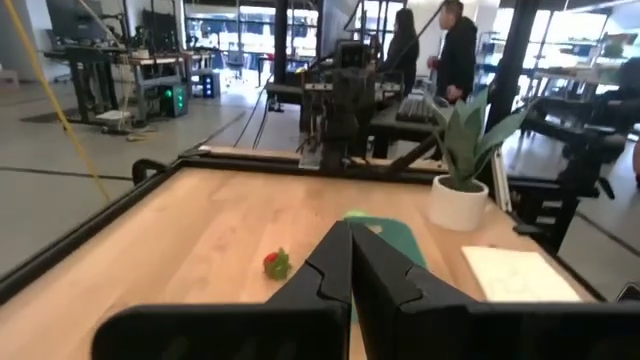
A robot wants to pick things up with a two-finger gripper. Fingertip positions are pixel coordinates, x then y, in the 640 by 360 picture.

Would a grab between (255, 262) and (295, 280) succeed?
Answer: Yes

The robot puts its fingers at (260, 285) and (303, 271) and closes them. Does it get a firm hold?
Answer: No

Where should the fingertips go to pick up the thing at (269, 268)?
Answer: [[254, 278], [297, 262]]

